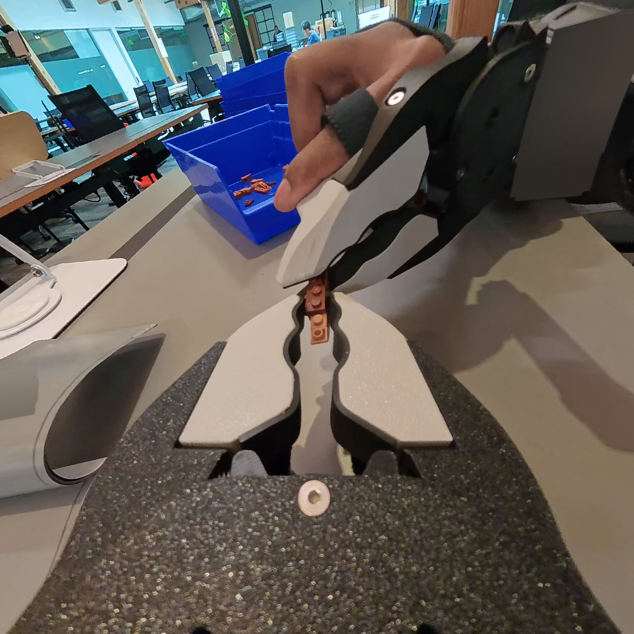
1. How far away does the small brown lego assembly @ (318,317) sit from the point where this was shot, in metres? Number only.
0.124
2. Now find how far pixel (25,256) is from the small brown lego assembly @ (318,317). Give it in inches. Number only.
18.6
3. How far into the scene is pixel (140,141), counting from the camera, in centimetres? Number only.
191.7
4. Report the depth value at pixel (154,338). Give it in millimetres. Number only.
267
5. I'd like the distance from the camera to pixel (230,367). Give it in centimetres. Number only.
8.4
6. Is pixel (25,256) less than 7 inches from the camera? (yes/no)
No
